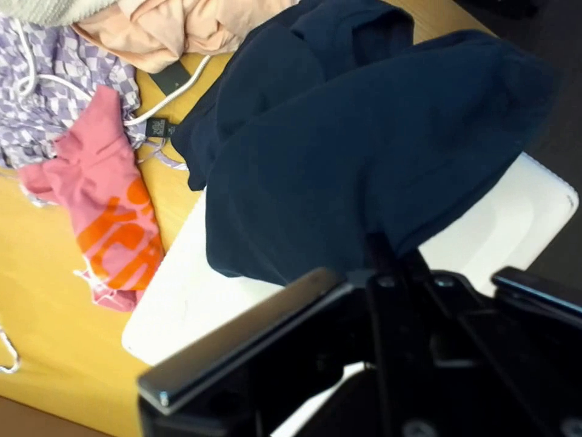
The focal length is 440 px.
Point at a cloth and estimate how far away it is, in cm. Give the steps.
Pixel: (88, 179)
Endpoints: (67, 130), (123, 310)
Size in pixels = sqrt((123 - 67)^2 + (310 - 130)^2) = 189 px
Actual size: about 22.9 cm
Depth = focal length * actual size / size in pixels = 440 * 22.9 / 189 = 53.3 cm
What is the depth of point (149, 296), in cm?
42.5
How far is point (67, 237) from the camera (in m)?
0.576
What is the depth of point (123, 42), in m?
0.455
